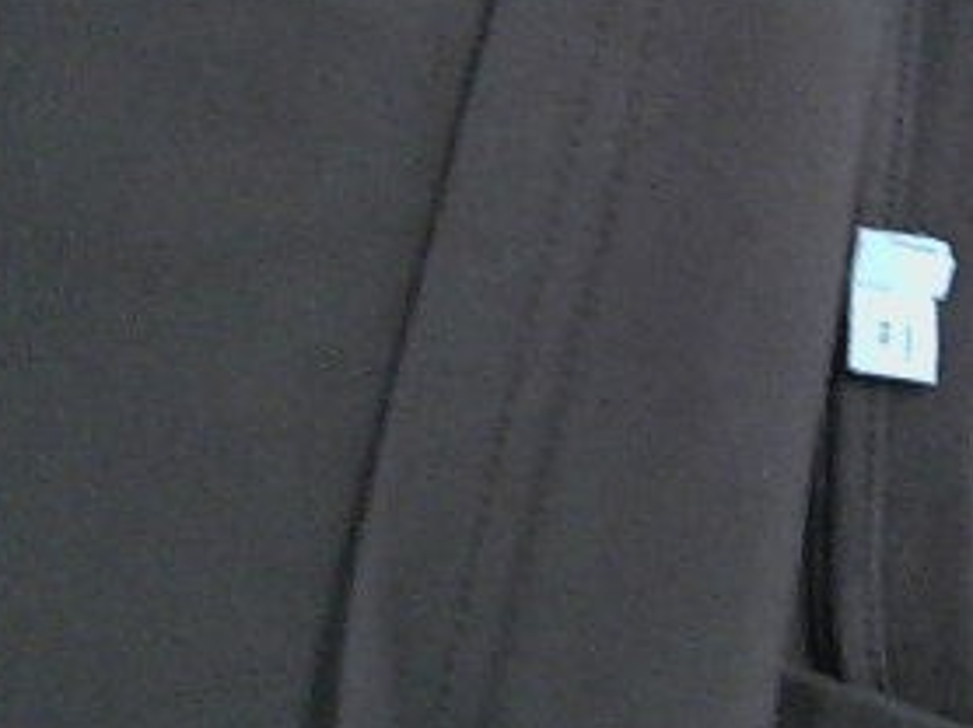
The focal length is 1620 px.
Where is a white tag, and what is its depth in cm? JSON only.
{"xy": [901, 271], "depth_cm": 20.8}
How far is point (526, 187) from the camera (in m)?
0.202
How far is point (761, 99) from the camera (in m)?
0.203
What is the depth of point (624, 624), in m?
0.194
